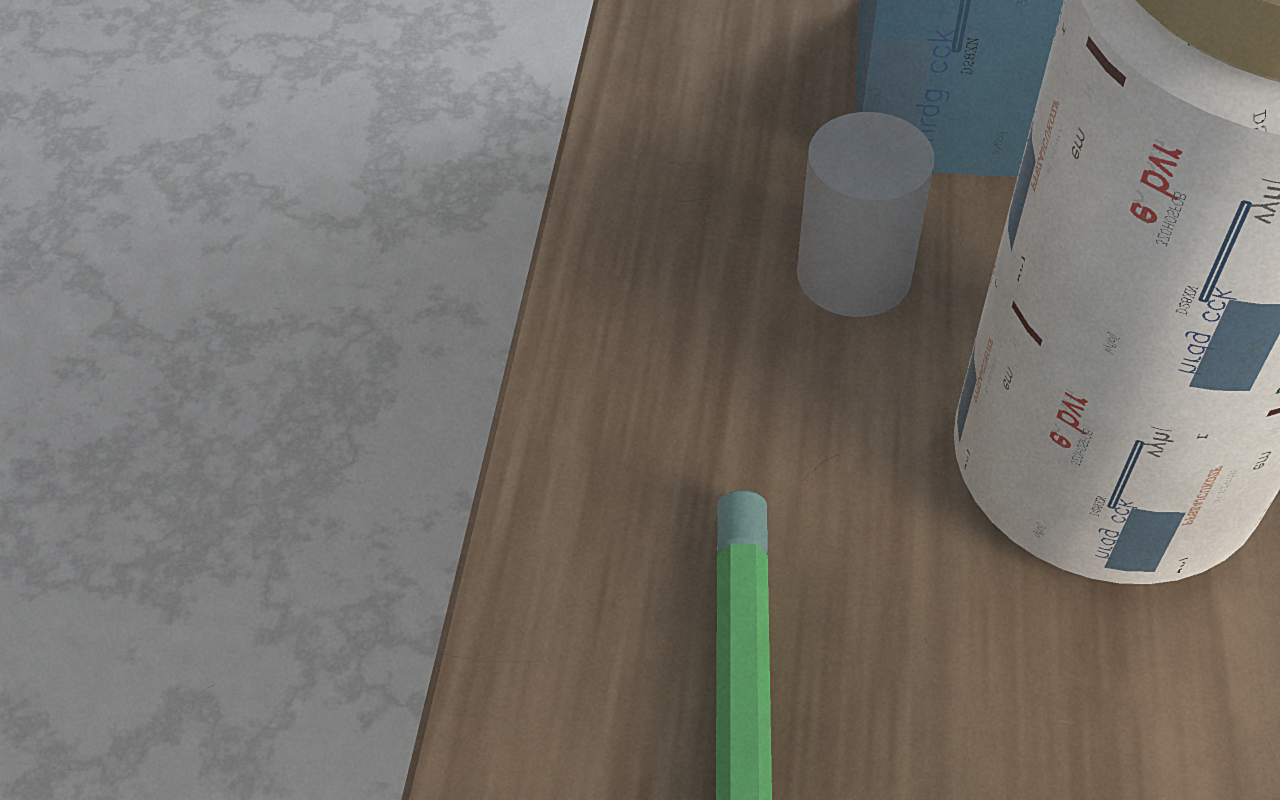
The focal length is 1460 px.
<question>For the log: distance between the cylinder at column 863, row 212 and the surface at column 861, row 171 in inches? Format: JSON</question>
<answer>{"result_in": 0.4}</answer>
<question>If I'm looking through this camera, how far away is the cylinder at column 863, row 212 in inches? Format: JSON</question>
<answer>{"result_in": 12.7}</answer>
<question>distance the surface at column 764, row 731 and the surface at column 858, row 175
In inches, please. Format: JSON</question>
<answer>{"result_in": 4.9}</answer>
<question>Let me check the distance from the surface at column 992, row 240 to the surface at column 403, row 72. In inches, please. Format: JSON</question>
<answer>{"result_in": 58.5}</answer>
